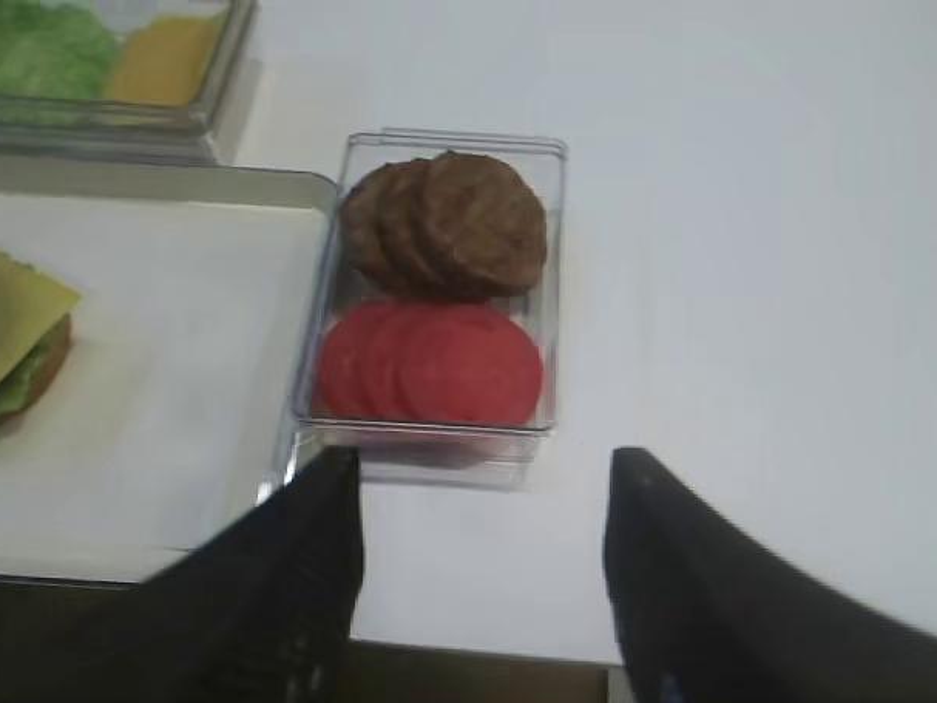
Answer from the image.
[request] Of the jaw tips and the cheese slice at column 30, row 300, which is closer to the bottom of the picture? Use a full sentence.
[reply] The jaw tips are nearer the bottom of the picture than the cheese slice at column 30, row 300.
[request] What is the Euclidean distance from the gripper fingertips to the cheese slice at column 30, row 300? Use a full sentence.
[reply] The distance separating the cheese slice at column 30, row 300 from the fingertips is 37.3cm.
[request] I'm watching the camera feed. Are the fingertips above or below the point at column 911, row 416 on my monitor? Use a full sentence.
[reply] The fingertips appear below the point at column 911, row 416 in the photo.
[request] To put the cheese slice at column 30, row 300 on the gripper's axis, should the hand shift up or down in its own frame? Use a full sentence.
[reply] In the end effector's frame, pointing straight at the cheese slice at column 30, row 300 requires the gripper to move down.
